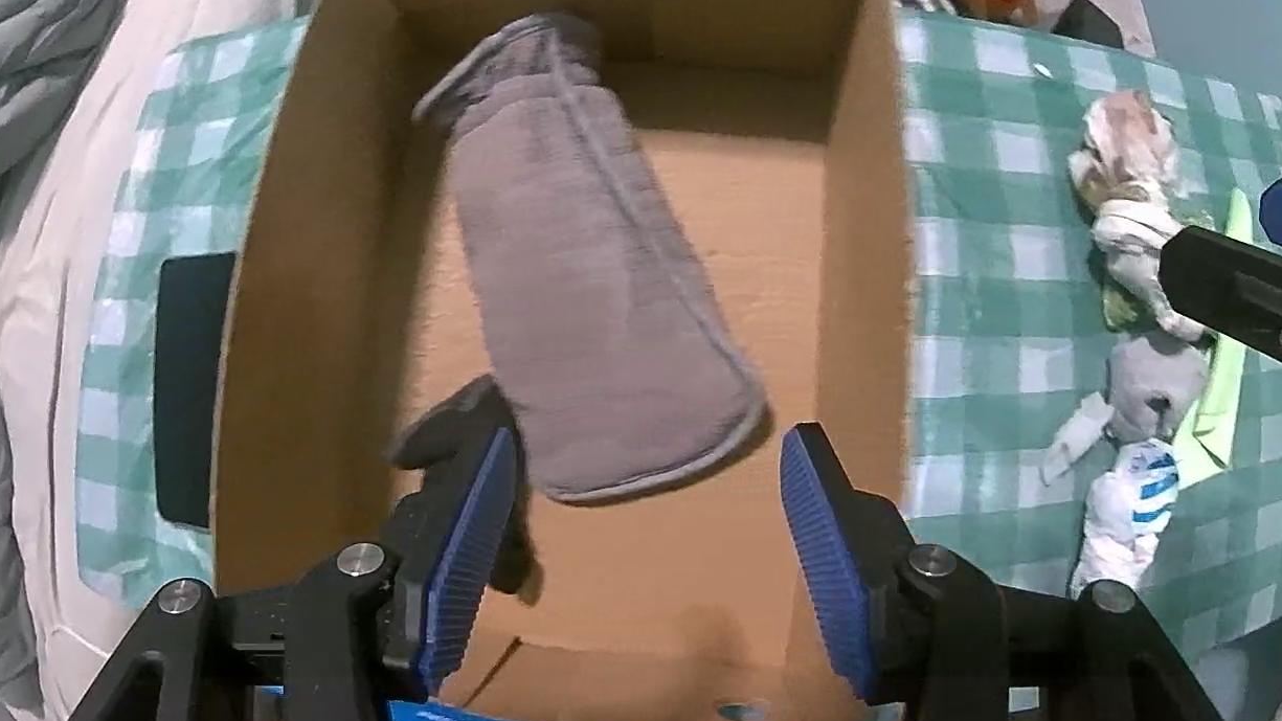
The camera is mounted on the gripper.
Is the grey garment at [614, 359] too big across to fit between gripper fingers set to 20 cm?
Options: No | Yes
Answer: No
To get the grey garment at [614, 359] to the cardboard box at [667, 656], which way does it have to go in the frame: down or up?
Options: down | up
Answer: down
